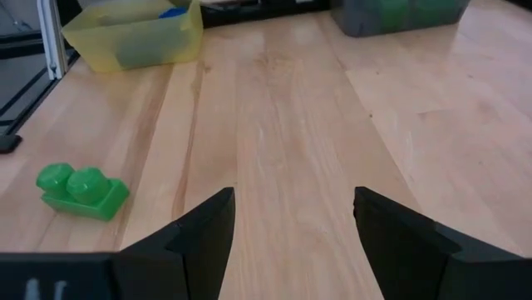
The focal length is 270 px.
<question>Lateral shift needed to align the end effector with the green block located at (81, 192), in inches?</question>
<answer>It comes to 6.0 in left.</answer>
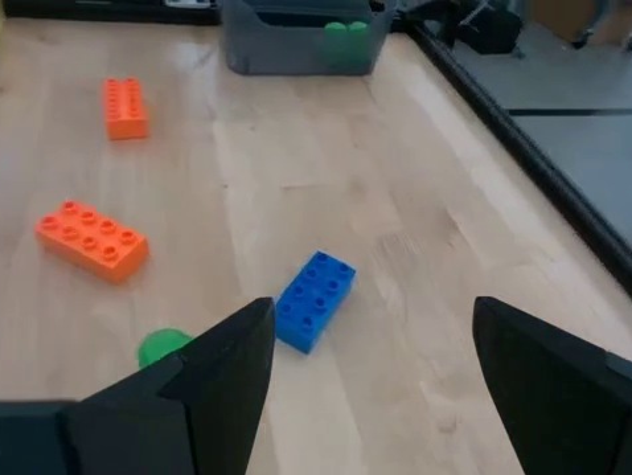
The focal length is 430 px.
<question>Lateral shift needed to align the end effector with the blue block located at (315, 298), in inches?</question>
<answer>It comes to 0.8 in left.</answer>
